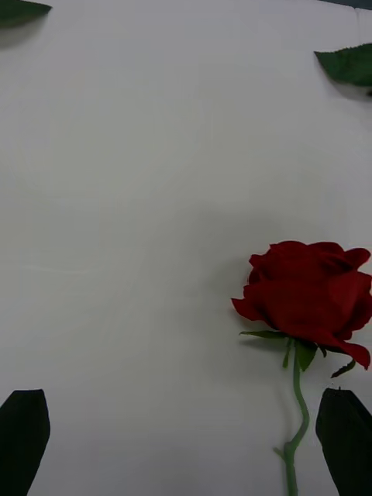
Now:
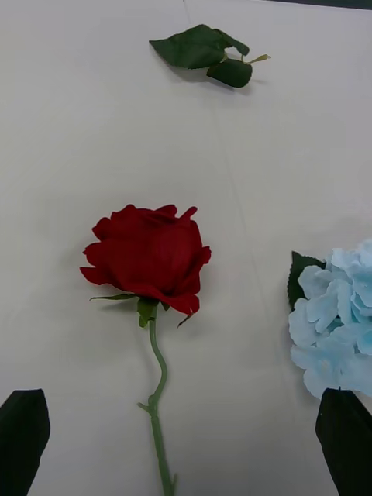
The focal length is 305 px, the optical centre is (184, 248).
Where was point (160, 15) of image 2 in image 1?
[330, 27]
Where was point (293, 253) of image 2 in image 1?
out of view
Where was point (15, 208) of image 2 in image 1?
[158, 189]
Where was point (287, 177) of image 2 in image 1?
out of view
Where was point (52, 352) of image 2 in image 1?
[161, 337]
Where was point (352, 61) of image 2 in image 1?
out of view
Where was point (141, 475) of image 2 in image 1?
[218, 494]
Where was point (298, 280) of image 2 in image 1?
out of view
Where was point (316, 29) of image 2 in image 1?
out of view
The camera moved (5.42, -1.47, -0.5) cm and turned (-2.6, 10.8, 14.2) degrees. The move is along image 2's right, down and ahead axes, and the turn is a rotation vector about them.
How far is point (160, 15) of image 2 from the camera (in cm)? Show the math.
Same point in image 1: (330, 27)
Lens distortion: too large to triangulate
Estimated depth ≈ 31.2 cm
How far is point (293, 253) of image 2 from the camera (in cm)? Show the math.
Same point in image 1: out of view, so can't triangulate
Estimated depth ≈ 29.0 cm
